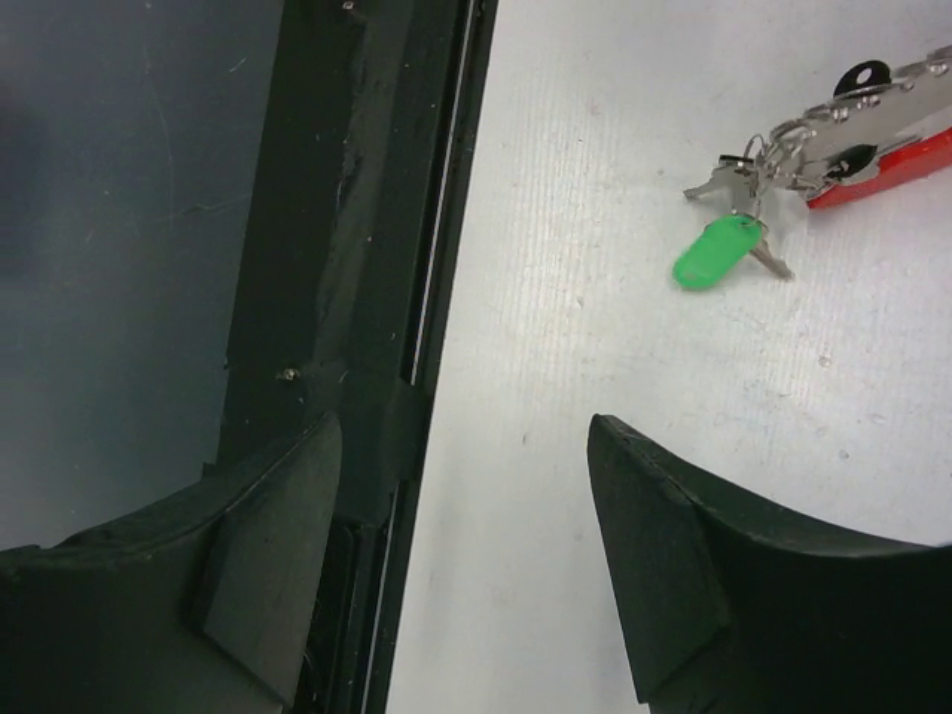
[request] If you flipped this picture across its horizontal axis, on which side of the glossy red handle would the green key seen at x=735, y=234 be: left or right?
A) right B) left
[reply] B
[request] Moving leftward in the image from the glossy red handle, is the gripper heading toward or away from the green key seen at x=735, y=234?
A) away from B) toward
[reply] B
